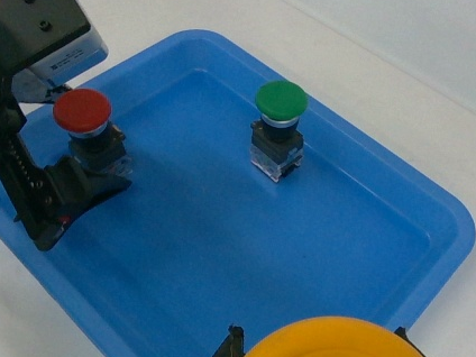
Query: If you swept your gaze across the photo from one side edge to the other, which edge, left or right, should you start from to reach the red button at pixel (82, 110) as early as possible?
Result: left
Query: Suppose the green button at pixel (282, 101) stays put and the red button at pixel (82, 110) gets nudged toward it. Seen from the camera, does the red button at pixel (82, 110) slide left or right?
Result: right
